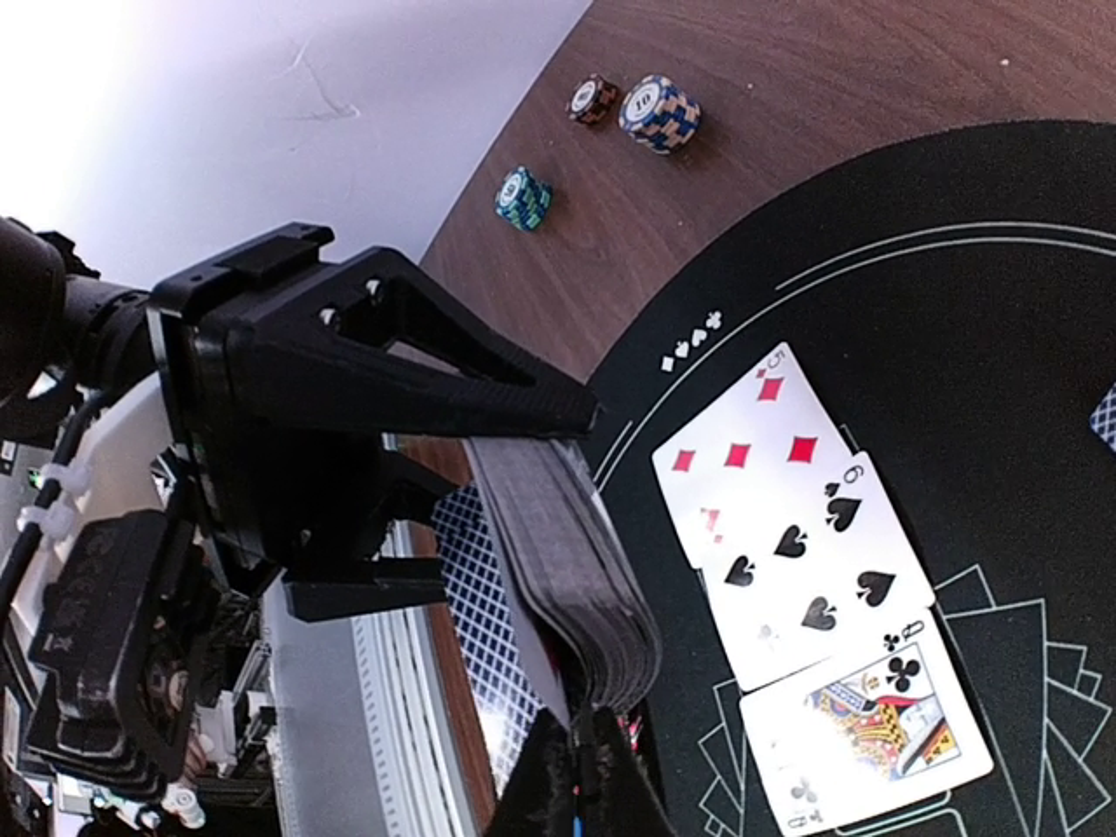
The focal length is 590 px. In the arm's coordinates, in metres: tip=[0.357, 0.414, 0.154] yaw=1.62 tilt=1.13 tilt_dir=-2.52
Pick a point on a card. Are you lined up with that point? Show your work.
Card: pixel (865, 733)
Where the gripper would land if it went straight down: (870, 679)
Error right in the picture ≈ -0.003 m
Error up in the picture ≈ -0.019 m
Picture right, in the arm's axes = (cos(yaw), sin(yaw)) = (cos(1.62), sin(1.62)) = (-0.049, 0.999)
Picture up, in the arm's axes = (-sin(yaw), cos(yaw)) = (-0.999, -0.049)
Move = error right * picture right + error up * picture up = -0.003 * (-0.049, 0.999) + (-0.019) * (-0.999, -0.049) = (0.019, -0.002) m
Goal = tip + move = (0.357, 0.414) + (0.019, -0.002) = (0.376, 0.412) m
Length of the move = sqrt(0.019^2 + (-0.002)^2) = 0.019 m
Lined up (within 0.02 m)? 0.019 < 0.02, so yes
